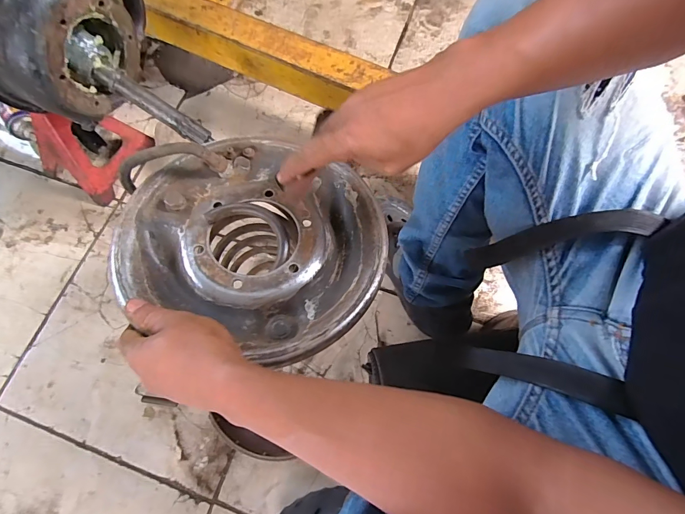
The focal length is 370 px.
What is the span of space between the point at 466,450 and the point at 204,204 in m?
0.339

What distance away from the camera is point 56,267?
0.669 metres

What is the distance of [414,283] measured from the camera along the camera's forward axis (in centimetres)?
53.7

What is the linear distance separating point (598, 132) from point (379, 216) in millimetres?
213

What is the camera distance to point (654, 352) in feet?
0.835

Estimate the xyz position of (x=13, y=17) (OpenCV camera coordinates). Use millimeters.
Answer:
(-333, -241, 371)

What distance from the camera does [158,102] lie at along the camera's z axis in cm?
49.9

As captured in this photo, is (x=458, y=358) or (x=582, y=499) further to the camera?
(x=458, y=358)

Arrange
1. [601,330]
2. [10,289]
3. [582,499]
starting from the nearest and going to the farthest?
[582,499] < [601,330] < [10,289]

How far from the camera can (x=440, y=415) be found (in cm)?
23.1

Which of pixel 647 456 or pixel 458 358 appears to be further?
pixel 458 358

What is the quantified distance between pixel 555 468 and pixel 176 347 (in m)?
0.252

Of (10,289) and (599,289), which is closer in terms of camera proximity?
(599,289)

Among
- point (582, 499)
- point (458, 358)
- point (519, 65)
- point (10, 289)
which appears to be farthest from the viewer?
point (10, 289)

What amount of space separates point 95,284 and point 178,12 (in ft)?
1.696

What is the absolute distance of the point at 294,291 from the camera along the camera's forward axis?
1.194ft

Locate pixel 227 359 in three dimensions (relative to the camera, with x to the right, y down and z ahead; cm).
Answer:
(-8.5, 7.5, 26.8)

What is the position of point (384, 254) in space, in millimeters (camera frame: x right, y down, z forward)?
(43, -2, 377)

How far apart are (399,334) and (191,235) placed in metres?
0.400

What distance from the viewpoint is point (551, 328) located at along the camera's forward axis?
343mm

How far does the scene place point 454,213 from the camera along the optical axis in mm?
479

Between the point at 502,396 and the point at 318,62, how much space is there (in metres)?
0.584

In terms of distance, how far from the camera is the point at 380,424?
0.228 metres
